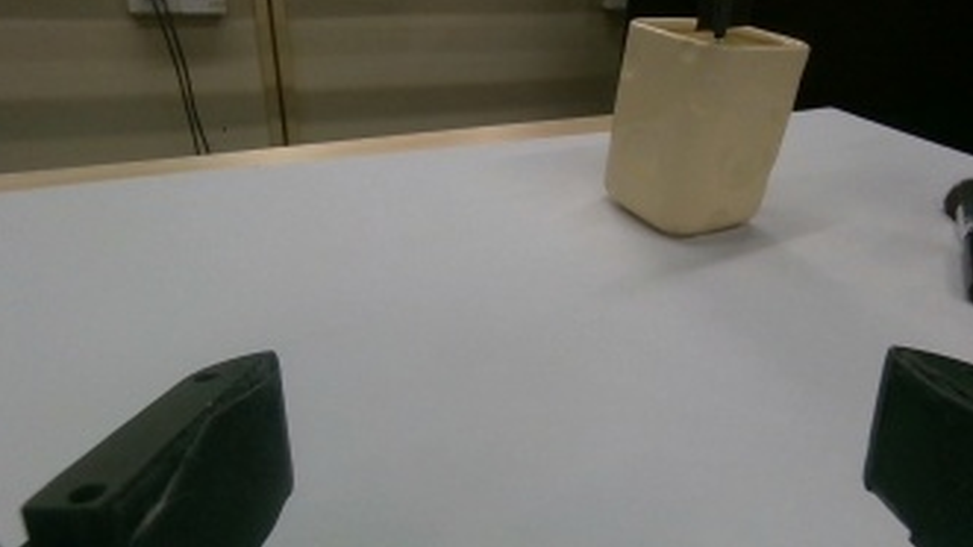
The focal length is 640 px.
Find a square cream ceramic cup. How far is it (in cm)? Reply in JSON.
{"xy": [706, 89], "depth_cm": 32.8}
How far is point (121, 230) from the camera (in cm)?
33.2
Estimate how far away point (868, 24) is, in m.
1.094
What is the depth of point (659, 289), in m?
0.333
